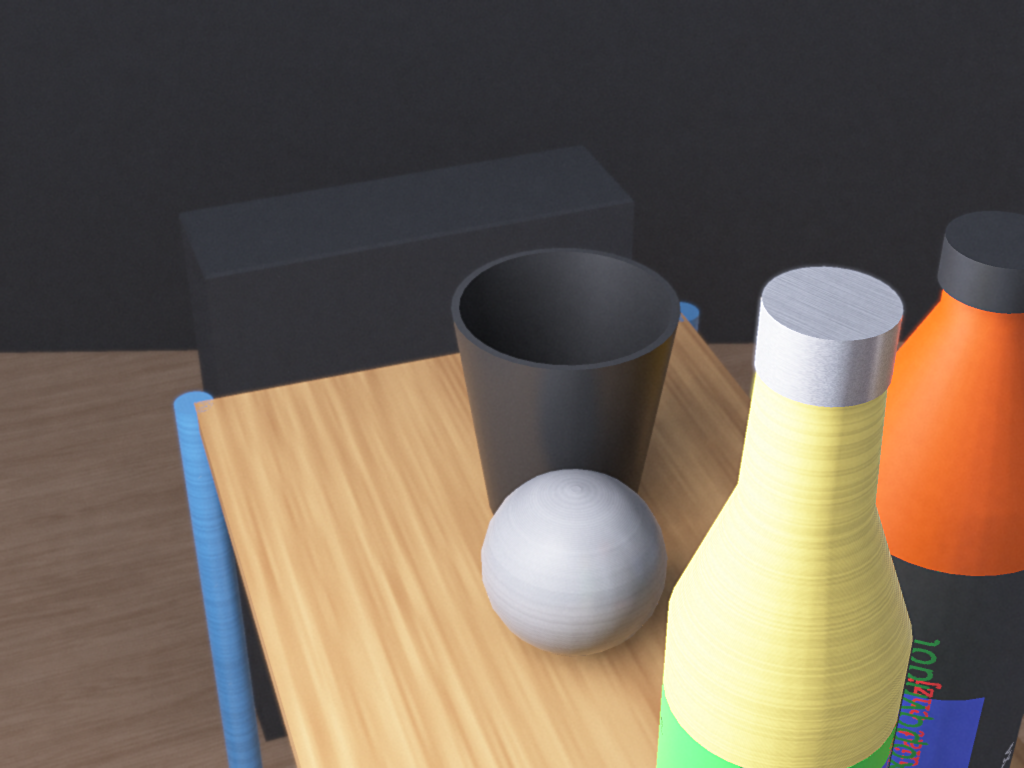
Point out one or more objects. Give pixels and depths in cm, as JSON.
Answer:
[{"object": "bottle", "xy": [797, 553], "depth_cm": 35.9}]

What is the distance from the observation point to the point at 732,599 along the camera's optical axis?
0.37 m

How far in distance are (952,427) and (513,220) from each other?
1.73 metres

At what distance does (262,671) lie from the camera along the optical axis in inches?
94.64

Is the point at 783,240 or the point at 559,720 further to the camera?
the point at 783,240

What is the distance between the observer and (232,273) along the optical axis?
201.3cm

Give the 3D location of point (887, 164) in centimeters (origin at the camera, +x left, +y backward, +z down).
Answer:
(-75.6, -318.4, -44.2)

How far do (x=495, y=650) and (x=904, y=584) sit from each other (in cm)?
18.9

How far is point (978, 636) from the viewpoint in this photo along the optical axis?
0.44 metres

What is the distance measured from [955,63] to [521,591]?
2.75 m

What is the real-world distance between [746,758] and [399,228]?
175.7 cm

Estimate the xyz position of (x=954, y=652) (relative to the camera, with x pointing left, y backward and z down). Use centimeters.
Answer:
(-12.3, -44.1, 7.5)

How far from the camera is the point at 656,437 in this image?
0.69m

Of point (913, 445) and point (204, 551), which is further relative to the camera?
point (204, 551)

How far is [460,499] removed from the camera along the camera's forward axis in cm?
65.0

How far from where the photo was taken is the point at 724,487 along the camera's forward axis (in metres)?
0.66

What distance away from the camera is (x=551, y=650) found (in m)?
0.56

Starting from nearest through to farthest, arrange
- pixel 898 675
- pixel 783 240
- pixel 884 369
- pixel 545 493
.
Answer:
1. pixel 884 369
2. pixel 898 675
3. pixel 545 493
4. pixel 783 240
